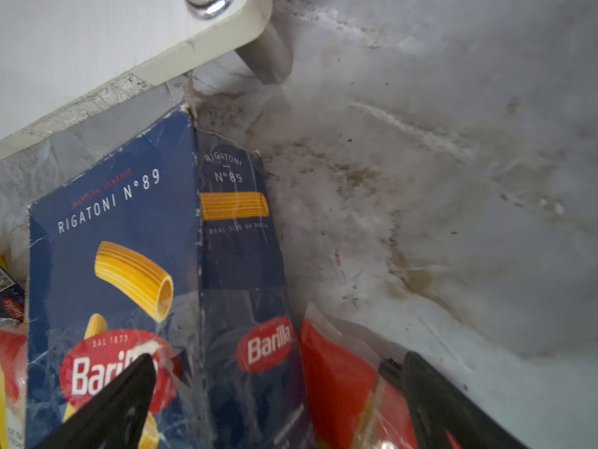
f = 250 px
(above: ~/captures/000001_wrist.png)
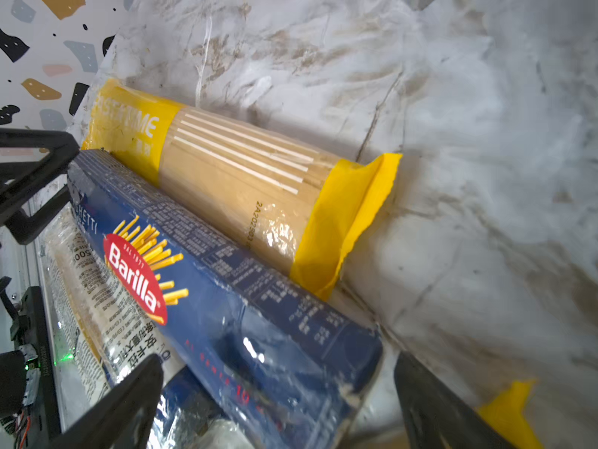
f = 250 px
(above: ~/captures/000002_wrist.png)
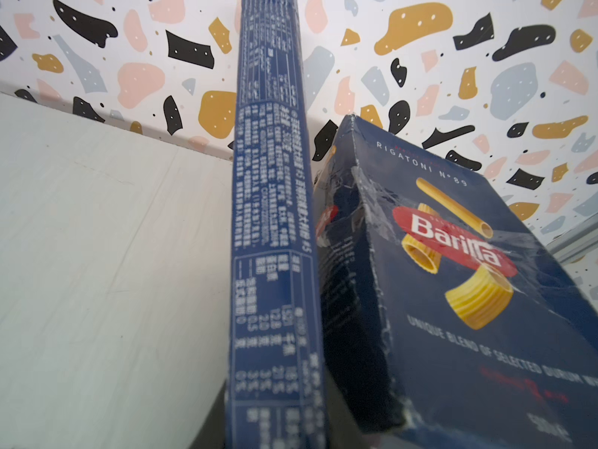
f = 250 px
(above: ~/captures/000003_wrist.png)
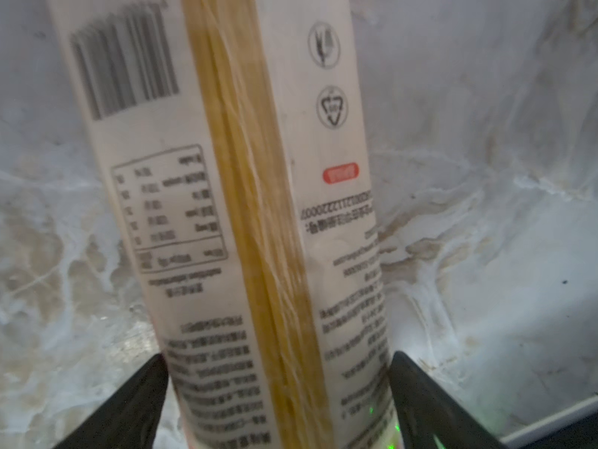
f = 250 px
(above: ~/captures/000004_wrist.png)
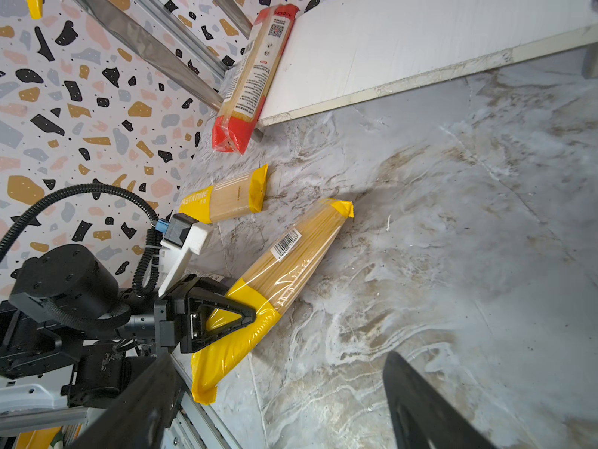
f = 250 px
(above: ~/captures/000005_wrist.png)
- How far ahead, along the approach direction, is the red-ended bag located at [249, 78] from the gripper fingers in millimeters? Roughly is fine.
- To be level with the red-ended bag located at [249, 78], the gripper must still advance 425 mm.
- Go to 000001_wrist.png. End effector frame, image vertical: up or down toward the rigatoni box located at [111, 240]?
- In the camera picture, the vertical way to aim at the rigatoni box located at [111, 240] is up.
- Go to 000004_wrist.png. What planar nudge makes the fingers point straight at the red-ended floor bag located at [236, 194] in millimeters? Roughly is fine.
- To center the red-ended floor bag located at [236, 194] on the tool axis, the gripper moves 10 mm left and 63 mm up.
